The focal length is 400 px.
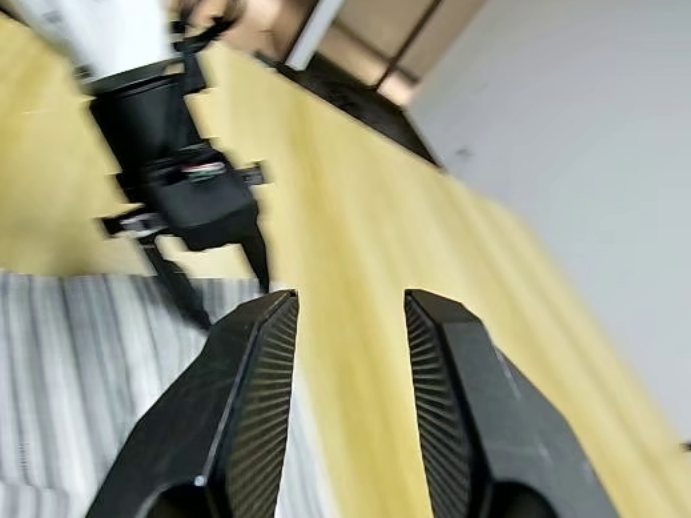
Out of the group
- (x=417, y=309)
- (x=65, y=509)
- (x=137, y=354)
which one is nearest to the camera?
(x=417, y=309)

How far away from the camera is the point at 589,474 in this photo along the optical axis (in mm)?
51

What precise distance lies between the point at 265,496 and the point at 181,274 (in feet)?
0.64

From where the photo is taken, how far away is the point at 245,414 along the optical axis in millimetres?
61

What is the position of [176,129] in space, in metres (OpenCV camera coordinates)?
(-0.081, -0.062, 0.200)

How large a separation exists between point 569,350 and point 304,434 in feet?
1.69

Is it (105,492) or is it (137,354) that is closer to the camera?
(105,492)

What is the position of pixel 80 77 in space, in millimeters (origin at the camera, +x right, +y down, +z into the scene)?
(-114, -78, 182)

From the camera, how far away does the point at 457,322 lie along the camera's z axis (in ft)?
0.24

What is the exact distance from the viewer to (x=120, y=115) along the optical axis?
19.1cm

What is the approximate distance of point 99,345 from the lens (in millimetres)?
216

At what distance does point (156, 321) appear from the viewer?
0.24 meters

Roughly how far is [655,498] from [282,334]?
595 millimetres

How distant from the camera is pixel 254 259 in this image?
25.7cm

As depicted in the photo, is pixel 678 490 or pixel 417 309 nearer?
pixel 417 309

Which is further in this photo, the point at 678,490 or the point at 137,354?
the point at 678,490

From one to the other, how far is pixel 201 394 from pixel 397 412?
0.28m

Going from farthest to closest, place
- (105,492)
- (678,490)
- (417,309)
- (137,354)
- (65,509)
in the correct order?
(678,490) > (137,354) > (65,509) > (417,309) > (105,492)

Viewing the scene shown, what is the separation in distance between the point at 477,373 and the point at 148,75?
0.20 metres

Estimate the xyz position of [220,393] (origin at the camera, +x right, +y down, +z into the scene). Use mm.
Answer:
(-19, 20, 61)

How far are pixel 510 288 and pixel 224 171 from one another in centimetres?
54.8

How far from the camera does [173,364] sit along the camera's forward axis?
0.762 ft

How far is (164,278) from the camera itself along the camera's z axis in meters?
0.24
